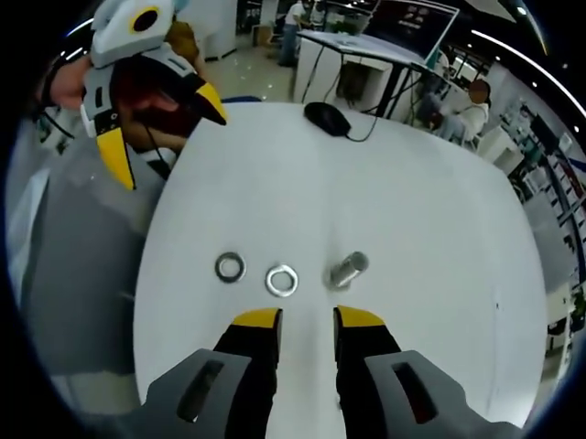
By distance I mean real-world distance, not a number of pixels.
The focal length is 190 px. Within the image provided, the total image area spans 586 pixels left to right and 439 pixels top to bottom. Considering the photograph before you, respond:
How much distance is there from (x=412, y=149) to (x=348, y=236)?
0.991 feet

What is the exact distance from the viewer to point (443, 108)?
1327mm

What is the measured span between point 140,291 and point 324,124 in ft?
1.328

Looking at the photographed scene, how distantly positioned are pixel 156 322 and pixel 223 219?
0.515 feet

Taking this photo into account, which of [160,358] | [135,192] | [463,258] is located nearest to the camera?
[160,358]

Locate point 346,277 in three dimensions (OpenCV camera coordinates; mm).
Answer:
(42, 50, 170)

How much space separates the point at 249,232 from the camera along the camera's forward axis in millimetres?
227

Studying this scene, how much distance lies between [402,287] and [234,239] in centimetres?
21.6

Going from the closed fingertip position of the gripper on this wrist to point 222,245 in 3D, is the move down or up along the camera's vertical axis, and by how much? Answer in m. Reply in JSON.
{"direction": "up", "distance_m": 0.036}

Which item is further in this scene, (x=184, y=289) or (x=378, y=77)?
(x=378, y=77)

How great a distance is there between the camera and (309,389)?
0.146 meters

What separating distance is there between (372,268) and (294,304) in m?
0.103

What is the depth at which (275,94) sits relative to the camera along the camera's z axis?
6.290ft

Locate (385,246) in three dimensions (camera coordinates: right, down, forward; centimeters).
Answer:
(11.2, 3.0, 23.8)

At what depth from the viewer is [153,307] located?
0.163 meters

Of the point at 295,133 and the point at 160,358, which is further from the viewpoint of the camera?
the point at 295,133

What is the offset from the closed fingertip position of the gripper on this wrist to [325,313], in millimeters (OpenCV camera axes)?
(23, 34, 65)

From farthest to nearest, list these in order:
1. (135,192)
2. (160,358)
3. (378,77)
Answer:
(378,77) → (135,192) → (160,358)

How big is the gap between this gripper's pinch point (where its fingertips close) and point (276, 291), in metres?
0.077

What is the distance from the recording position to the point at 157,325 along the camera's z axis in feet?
0.508

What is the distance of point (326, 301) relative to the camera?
0.197 m

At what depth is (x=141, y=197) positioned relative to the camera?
22.2 centimetres

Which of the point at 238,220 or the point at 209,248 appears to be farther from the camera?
the point at 238,220

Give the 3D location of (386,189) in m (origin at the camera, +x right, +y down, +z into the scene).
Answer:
(0.140, -0.055, 0.290)

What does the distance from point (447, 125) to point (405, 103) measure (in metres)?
0.577

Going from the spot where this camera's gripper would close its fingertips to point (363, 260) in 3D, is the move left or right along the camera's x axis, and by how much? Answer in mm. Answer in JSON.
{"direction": "right", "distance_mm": 48}

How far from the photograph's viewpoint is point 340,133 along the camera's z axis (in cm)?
33.7
